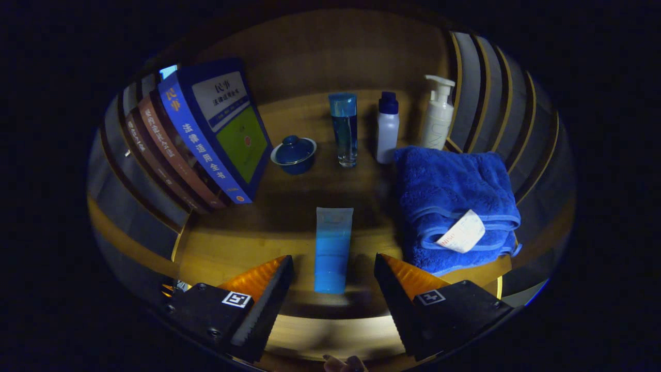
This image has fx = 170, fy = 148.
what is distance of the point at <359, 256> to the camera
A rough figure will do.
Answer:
175mm
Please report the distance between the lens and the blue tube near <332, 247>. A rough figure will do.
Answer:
177mm
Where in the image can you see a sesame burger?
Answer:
not found
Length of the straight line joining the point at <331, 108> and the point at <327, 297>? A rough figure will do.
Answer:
250mm
